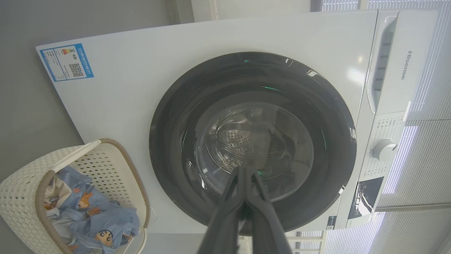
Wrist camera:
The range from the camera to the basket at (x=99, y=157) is 0.455 meters.
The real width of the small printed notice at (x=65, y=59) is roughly 0.064 meters.
